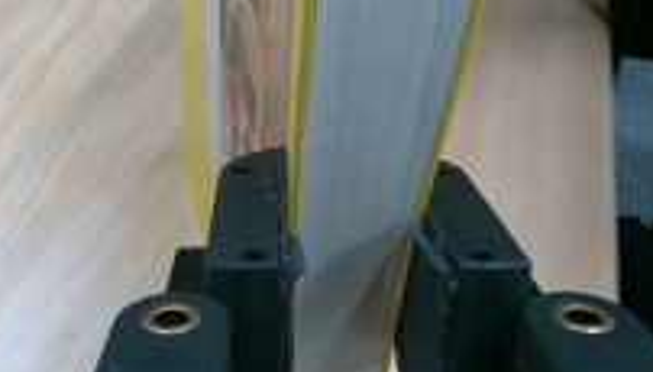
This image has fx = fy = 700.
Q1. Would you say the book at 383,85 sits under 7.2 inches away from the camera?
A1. Yes

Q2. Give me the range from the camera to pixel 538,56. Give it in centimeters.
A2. 32.9

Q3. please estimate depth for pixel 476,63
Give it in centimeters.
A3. 32.0

